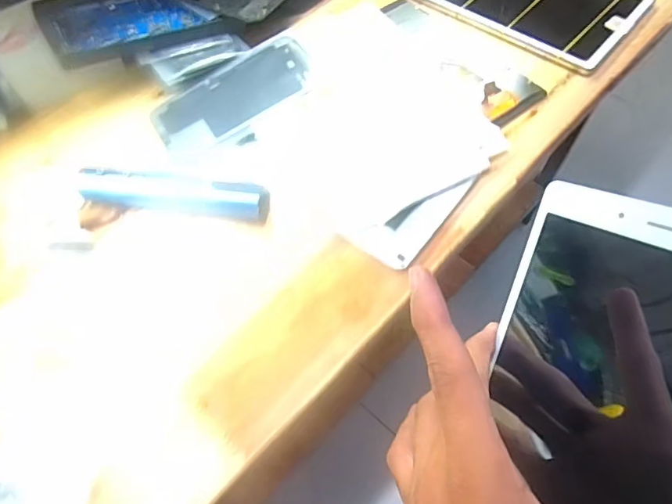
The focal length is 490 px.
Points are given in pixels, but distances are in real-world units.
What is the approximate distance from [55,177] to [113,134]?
65 mm

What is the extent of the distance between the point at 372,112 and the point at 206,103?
0.150 metres

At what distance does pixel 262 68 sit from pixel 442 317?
33.6cm

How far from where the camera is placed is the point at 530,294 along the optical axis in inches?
26.90

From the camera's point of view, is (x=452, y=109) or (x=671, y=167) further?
(x=671, y=167)

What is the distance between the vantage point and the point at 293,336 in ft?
1.141

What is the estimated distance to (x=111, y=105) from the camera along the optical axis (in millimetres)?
464

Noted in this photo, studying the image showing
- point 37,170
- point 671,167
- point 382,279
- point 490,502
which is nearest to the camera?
point 490,502

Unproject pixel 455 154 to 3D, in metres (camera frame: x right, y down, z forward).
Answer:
(0.102, -0.083, 0.418)

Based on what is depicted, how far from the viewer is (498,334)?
260 millimetres

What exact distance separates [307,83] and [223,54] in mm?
88

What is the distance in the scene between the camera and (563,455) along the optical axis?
0.874 feet

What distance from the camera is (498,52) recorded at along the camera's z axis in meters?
0.478

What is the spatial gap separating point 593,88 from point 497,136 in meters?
0.125

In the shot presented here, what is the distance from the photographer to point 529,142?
0.432 meters

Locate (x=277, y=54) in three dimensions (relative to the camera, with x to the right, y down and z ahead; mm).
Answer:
(-54, -183, 452)

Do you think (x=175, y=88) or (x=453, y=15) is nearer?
(x=175, y=88)

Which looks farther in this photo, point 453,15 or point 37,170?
point 453,15

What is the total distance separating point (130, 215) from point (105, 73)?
0.173m

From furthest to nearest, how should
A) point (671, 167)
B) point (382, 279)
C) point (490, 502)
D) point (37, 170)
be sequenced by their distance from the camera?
1. point (671, 167)
2. point (37, 170)
3. point (382, 279)
4. point (490, 502)

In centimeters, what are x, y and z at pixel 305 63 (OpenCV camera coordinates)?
(-2.8, -17.3, 45.1)

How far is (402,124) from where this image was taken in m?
0.438

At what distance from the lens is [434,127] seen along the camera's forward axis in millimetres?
436
